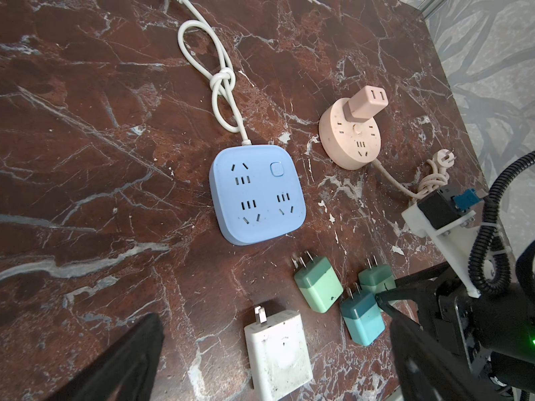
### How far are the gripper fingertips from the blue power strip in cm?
~15.9 centimetres

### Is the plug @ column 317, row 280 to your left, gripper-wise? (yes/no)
No

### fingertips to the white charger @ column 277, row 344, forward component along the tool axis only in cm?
~6.9 centimetres

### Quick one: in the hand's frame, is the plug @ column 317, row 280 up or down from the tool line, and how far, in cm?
Down: 9.9 centimetres

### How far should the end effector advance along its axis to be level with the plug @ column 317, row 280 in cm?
~12.4 centimetres

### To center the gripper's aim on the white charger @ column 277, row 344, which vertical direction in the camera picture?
Down

